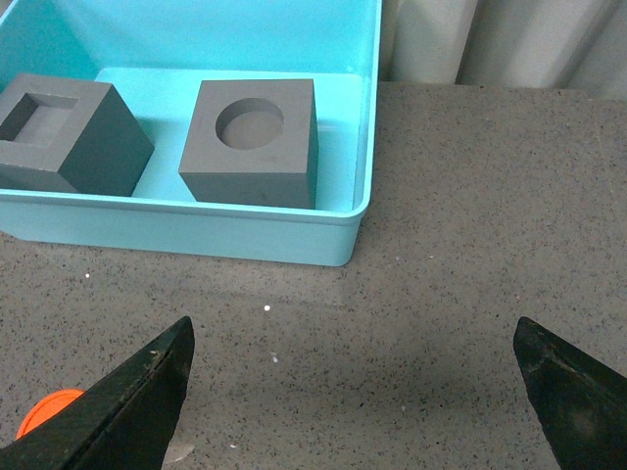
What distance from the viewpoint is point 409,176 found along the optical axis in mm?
350

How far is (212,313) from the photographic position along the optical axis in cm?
30.5

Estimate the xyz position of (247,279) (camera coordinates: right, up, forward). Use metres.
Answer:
(-0.054, -0.032, 0.315)

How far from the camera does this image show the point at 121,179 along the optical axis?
341 millimetres

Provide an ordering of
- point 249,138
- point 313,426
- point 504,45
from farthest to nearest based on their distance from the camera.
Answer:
point 504,45
point 249,138
point 313,426

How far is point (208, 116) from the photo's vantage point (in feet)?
0.957

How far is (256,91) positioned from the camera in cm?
29.8

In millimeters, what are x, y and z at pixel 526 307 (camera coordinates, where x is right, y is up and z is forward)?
(160, -51, 292)

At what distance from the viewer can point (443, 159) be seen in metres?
0.357

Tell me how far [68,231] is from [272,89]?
195 millimetres

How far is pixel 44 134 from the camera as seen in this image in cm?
30.8

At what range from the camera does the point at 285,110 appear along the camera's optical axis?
11.39 inches

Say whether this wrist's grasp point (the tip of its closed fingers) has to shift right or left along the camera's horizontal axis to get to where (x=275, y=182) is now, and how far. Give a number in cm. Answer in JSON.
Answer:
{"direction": "left", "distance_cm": 3.5}

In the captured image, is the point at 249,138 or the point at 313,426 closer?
the point at 313,426

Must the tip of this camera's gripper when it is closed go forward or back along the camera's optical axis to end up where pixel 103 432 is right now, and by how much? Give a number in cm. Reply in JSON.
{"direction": "back", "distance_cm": 3.7}

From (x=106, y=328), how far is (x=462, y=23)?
0.401 meters

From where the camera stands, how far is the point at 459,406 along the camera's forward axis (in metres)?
0.266

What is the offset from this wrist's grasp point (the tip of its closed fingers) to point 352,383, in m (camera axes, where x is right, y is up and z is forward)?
(0.019, -0.079, 0.176)

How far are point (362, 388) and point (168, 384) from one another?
0.705ft

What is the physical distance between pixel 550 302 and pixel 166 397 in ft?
0.977

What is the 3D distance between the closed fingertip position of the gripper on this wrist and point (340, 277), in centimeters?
21.2

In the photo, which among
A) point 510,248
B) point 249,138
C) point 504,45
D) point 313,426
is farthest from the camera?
point 504,45

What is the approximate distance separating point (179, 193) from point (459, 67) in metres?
0.308

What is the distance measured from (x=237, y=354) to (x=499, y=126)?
31.5 centimetres

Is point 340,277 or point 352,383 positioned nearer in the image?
point 352,383

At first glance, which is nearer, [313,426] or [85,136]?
[313,426]

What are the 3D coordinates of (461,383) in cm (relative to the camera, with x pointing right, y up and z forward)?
(10.4, -10.1, 27.2)
